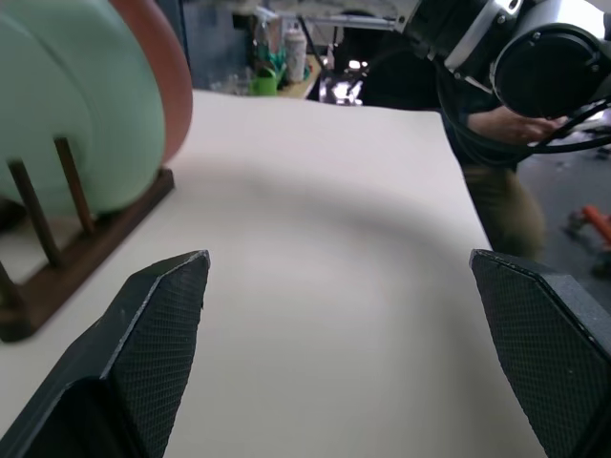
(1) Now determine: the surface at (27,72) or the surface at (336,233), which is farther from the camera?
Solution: the surface at (336,233)
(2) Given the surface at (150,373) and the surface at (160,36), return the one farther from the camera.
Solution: the surface at (160,36)
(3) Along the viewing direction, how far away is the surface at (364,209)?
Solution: approximately 35.9 cm
